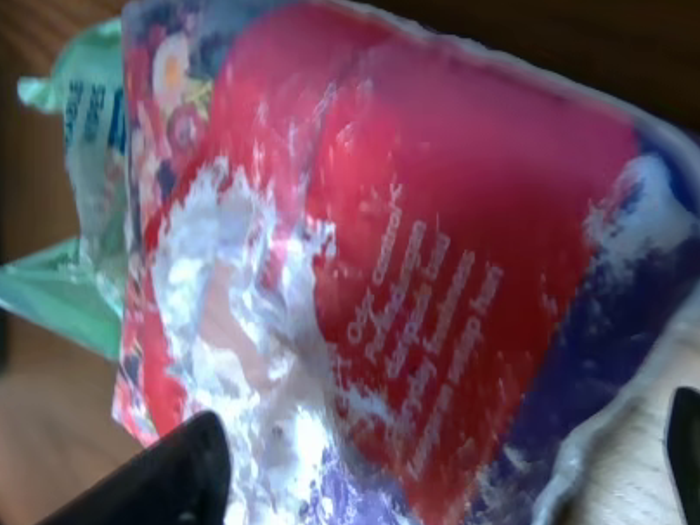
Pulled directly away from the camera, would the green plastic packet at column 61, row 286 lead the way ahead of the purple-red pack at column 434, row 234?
yes
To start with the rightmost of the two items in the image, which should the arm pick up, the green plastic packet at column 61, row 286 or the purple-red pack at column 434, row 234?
the purple-red pack
